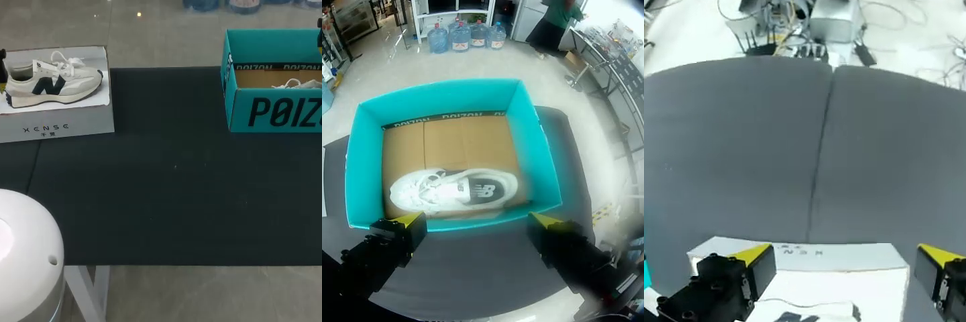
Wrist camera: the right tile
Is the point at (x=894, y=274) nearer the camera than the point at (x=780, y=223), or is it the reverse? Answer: The point at (x=894, y=274)
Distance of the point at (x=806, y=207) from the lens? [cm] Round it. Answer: 36 centimeters
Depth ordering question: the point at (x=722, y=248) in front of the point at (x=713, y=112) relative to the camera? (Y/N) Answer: Y
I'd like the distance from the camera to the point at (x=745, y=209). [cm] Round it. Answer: 38 centimeters
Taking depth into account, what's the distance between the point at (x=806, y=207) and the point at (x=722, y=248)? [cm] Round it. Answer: 18 centimeters
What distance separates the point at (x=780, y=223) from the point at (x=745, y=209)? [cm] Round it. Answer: 8 centimeters
